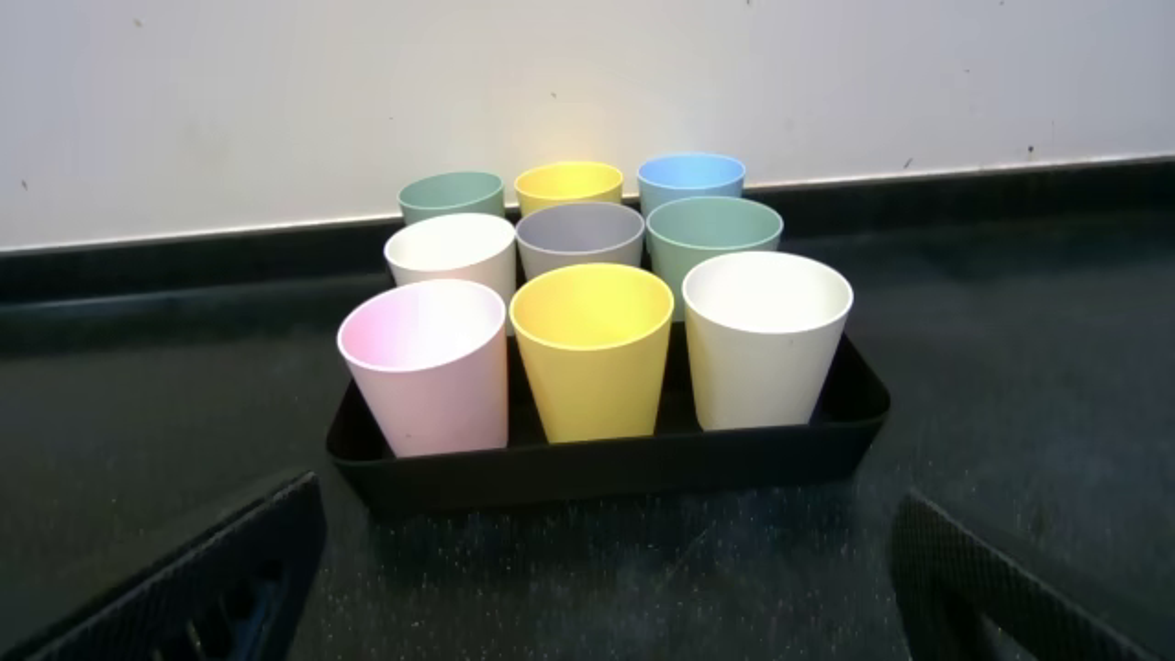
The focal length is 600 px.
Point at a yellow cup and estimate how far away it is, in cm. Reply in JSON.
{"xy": [593, 309], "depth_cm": 30.5}
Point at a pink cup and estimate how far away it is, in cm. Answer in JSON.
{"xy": [423, 336], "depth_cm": 30.2}
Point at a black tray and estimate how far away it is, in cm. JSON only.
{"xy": [687, 458], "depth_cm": 27.2}
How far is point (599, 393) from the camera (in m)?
0.253
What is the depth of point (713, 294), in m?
0.296
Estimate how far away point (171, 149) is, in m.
0.457
